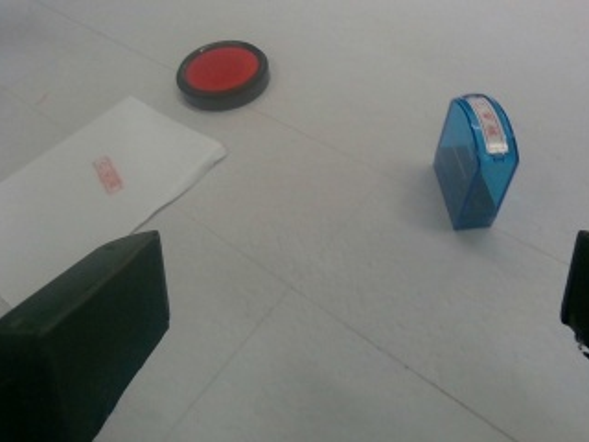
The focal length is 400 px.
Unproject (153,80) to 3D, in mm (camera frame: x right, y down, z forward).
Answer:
(-111, -112, 327)

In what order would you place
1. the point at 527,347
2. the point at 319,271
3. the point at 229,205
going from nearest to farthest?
1. the point at 527,347
2. the point at 319,271
3. the point at 229,205

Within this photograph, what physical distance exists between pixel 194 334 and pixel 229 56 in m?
0.21

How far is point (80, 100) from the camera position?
323 millimetres

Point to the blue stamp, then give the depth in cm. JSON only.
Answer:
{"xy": [475, 161], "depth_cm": 17.7}

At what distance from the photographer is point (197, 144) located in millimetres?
278

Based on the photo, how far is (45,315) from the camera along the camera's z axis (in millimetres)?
61

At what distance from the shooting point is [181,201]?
9.91 inches

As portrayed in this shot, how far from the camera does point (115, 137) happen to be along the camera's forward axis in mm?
293

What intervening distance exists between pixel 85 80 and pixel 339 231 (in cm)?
25.5

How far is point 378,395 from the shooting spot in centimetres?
17.4

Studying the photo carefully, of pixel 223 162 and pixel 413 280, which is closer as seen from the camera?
pixel 413 280

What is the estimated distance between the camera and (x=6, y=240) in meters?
0.25

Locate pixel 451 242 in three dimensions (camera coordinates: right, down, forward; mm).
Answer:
(85, 11, 211)

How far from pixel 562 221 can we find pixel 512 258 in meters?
0.04

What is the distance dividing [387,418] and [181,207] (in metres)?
0.16

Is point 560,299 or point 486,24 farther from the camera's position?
point 486,24

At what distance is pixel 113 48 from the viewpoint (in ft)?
1.18
